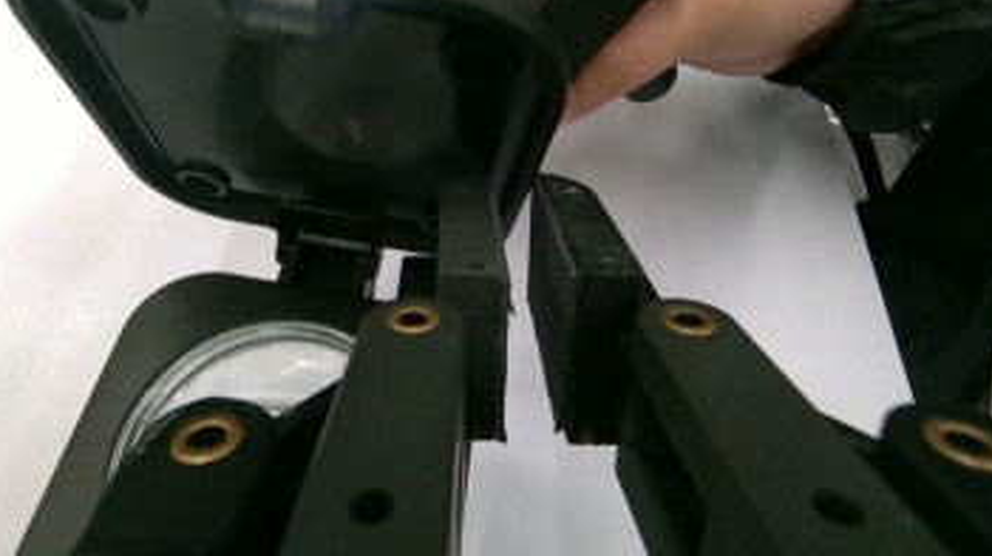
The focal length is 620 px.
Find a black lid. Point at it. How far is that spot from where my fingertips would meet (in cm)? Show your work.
Where the fingertips would meet: pixel (506, 251), depth ≈ 11.2 cm
Black lid: pixel (276, 95), depth ≈ 10.6 cm
Ahead = object depth - fingertip depth = 10.6 - 11.2 = -0.6 cm
Right of the fingertips ≈ -4.0 cm
Down from the fingertips ≈ -2.7 cm
Straight-line distance = sqrt(ahead^2 + right^2 + down^2) = sqrt((-0.6)^2 + (-4.0)^2 + (-2.7)^2) = 4.9 cm
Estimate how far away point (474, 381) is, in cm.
7.9
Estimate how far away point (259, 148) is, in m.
0.118
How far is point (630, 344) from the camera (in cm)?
7.6
